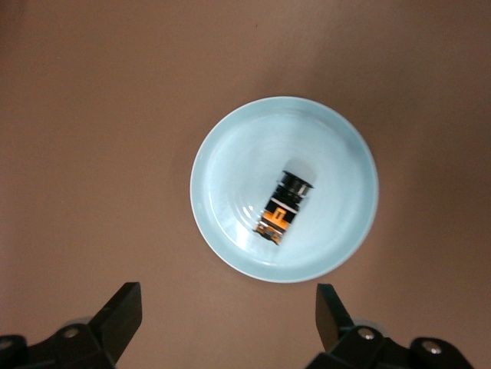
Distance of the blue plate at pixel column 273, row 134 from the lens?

12.0 in.

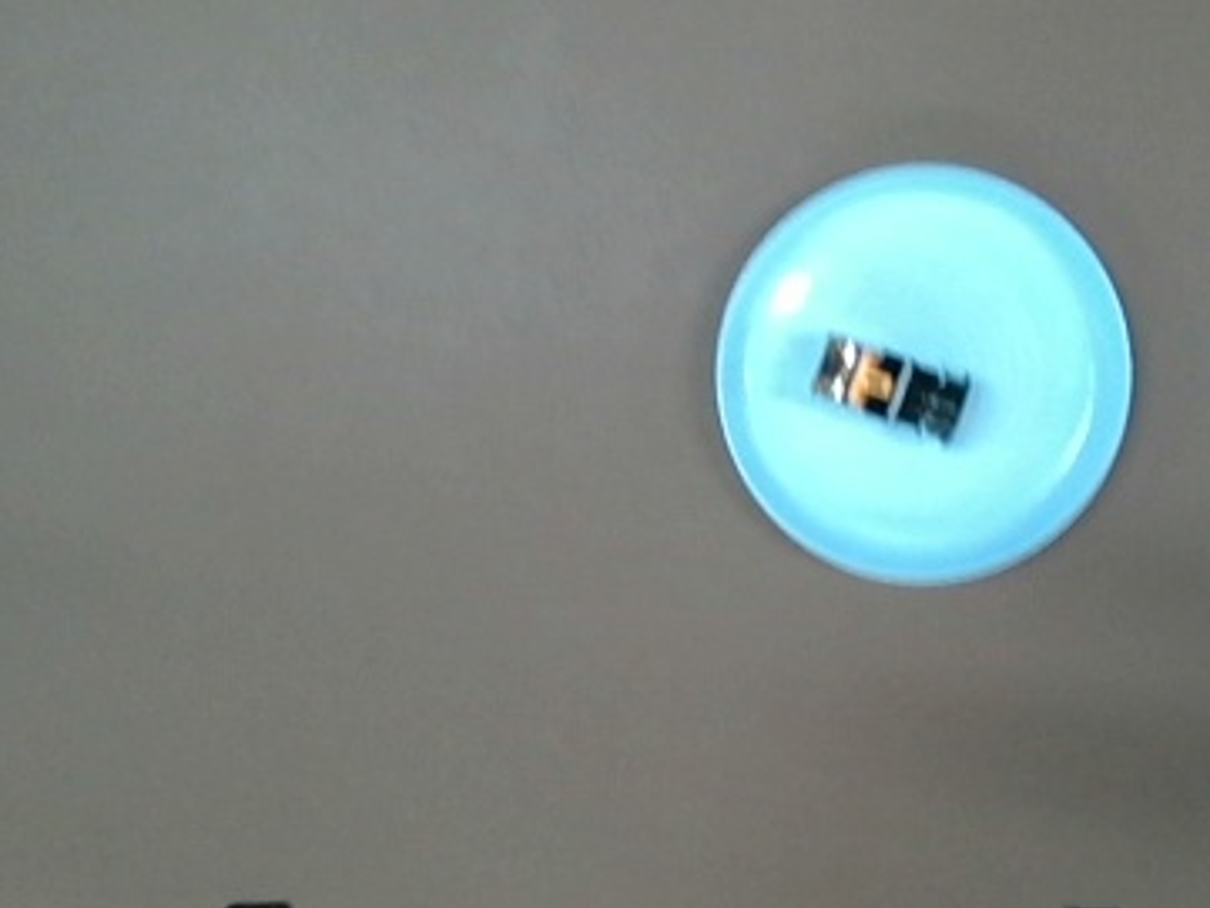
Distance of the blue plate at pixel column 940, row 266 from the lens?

23.4 in.

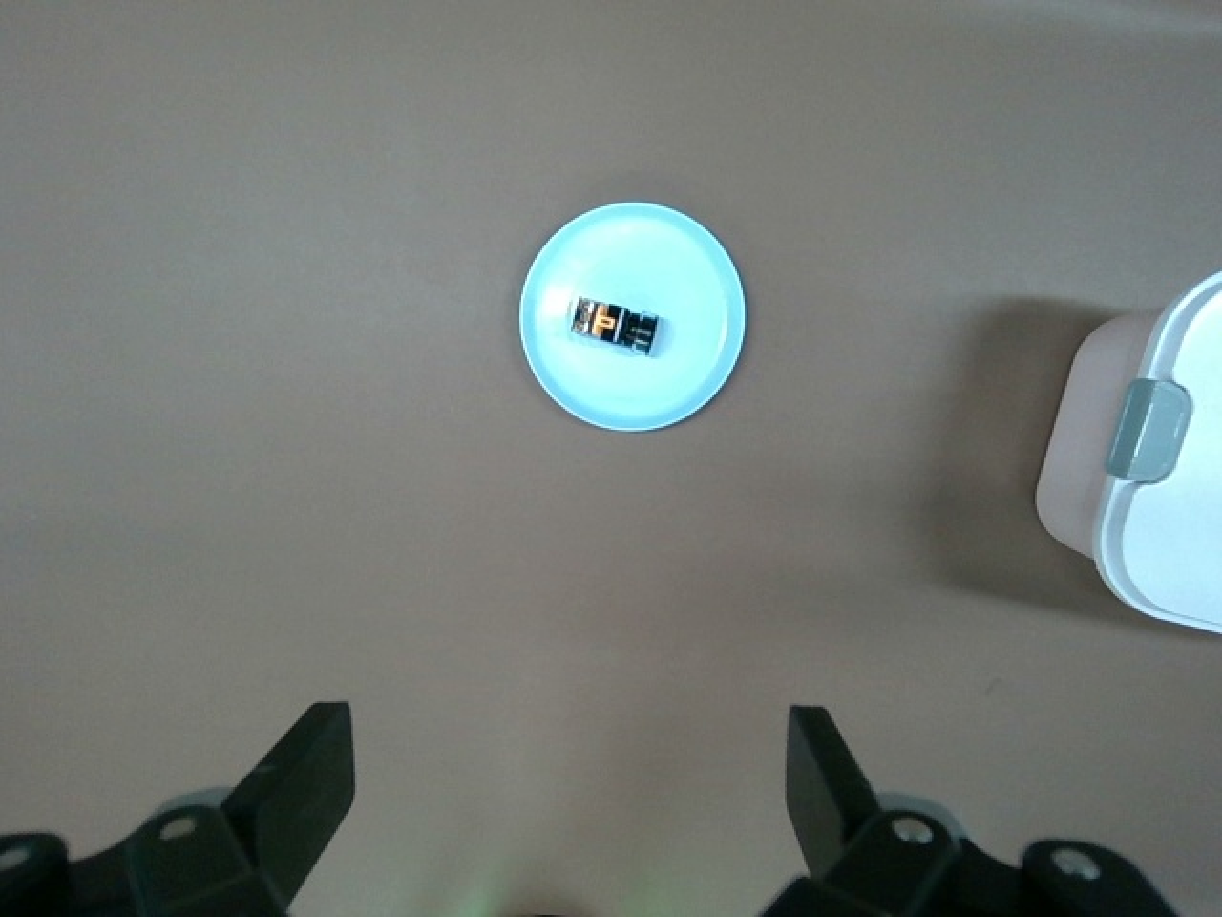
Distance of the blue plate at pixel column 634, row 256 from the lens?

24.2 in.

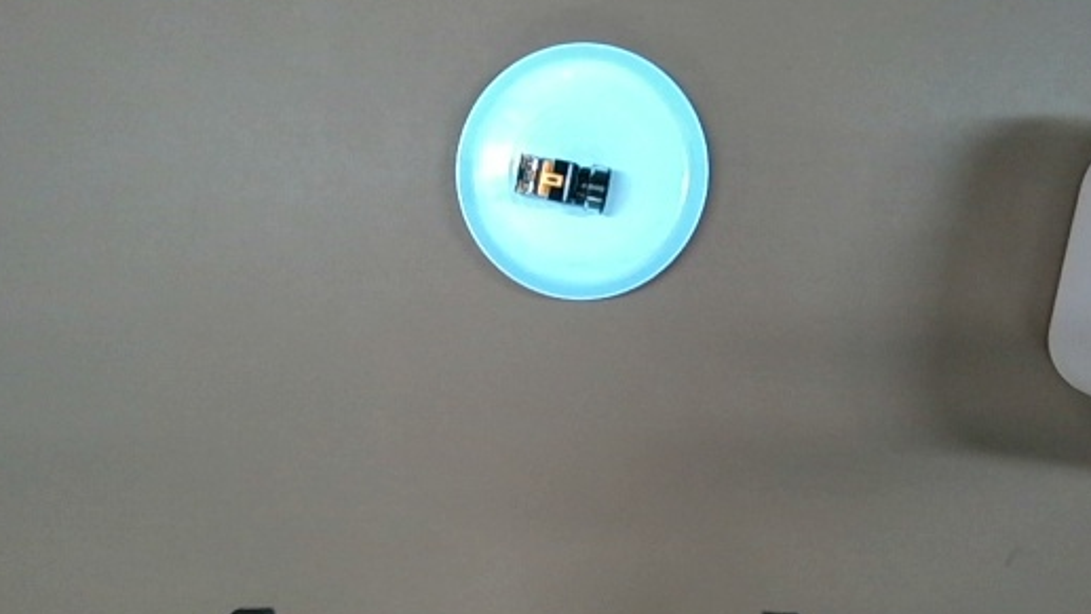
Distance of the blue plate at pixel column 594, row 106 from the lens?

23.8 in.

